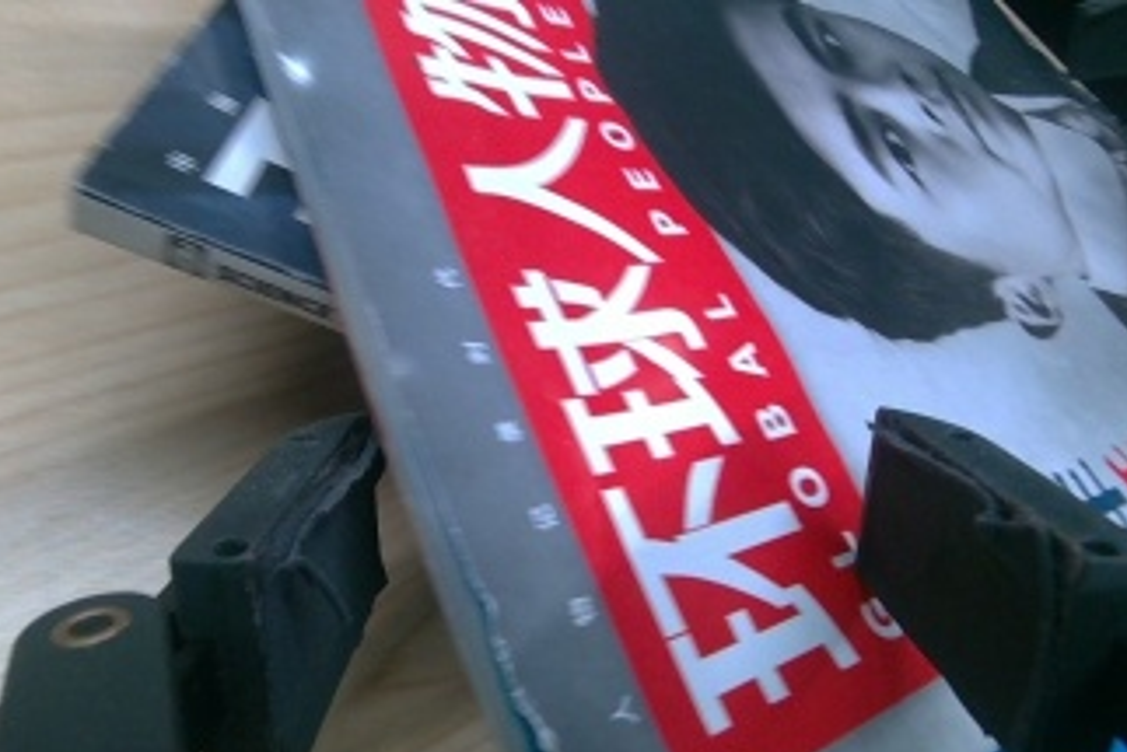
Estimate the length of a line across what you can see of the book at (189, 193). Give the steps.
True size: about 2.7 cm
Edge pixels: (81, 229), (287, 161)
Apparent size = sqrt((287 - 81)^2 + (229 - 161)^2) = 217 px
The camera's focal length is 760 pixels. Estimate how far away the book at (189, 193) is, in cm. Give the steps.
Depth = focal length * true size / apparent size = 760 * 2.7 / 217 = 9.5 cm
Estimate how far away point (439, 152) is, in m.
0.095
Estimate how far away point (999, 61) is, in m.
0.229
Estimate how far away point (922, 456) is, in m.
0.083
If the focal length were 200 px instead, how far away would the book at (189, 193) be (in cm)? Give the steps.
Depth = focal length * true size / apparent size = 200 * 2.7 / 217 = 2.5 cm
